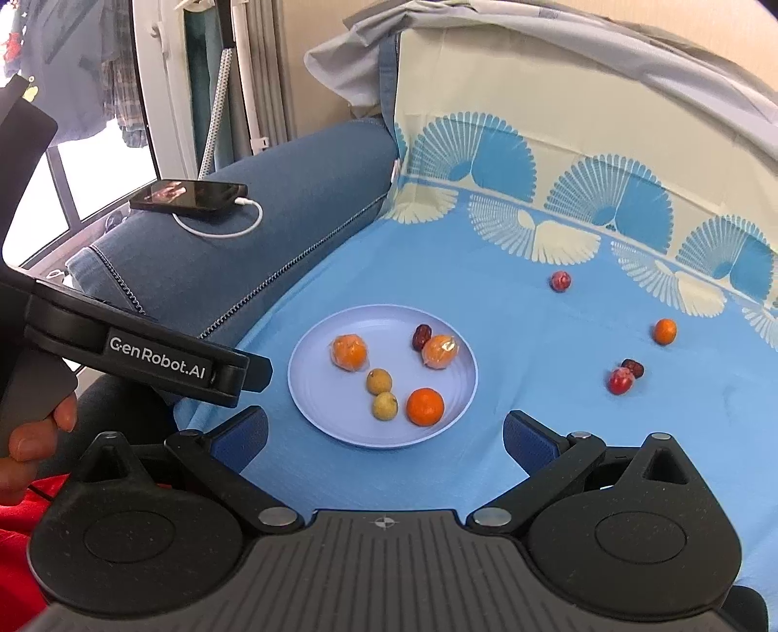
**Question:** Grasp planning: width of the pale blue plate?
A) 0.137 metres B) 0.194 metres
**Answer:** B

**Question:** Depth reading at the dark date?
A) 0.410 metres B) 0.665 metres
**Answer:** A

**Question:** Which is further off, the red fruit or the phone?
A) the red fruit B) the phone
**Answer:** A

